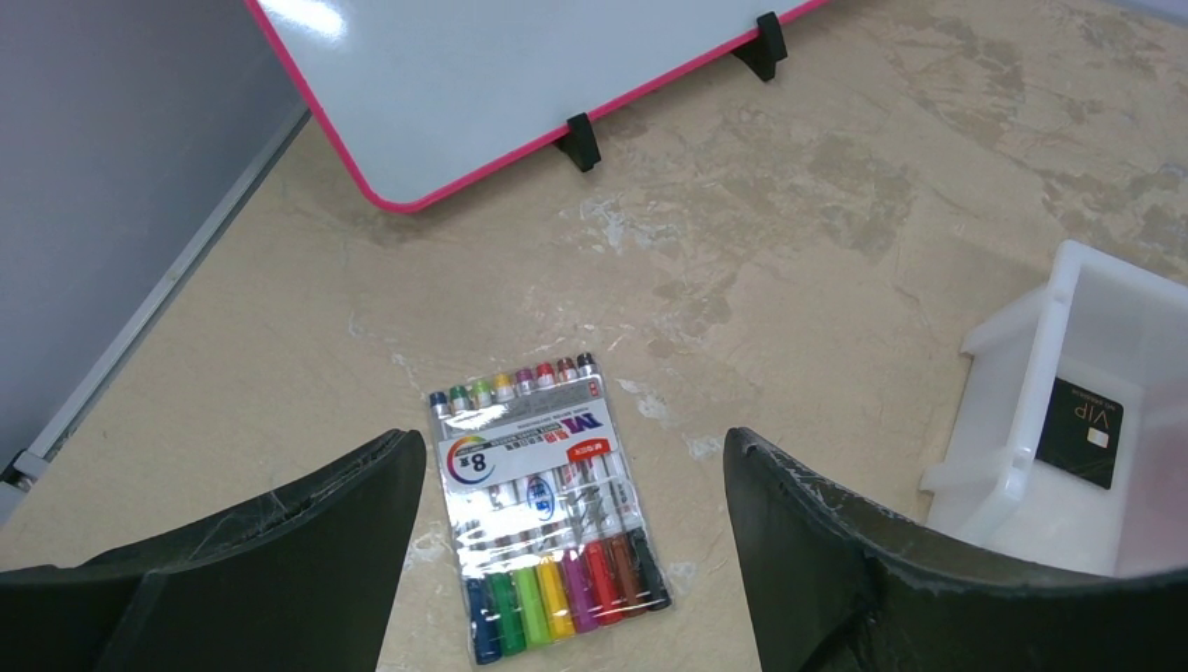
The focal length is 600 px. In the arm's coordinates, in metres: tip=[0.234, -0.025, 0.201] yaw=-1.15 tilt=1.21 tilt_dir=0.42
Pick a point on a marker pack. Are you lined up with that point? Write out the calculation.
Marker pack: at (547, 511)
Where the gripper would land if lowered straight down: (576, 516)
Offset right in the image ≈ -0.015 m
Offset up in the image ≈ 0.002 m
Image right, in the arm's axes = (cos(yaw), sin(yaw)) = (cos(-1.15), sin(-1.15)) = (0.408, -0.913)
Image up, in the arm's axes = (-sin(yaw), cos(yaw)) = (0.913, 0.408)
Move = offset right · image right + offset up · image up = -0.015 · (0.408, -0.913) + 0.002 · (0.913, 0.408) = (-0.004, 0.015) m
New position = tip + move = (0.234, -0.025) + (-0.004, 0.015) = (0.230, -0.010) m
Length of the move = √((-0.004)² + 0.015²) = 0.016 m
Lined up (within 0.02 m)? 0.016 < 0.02, so yes
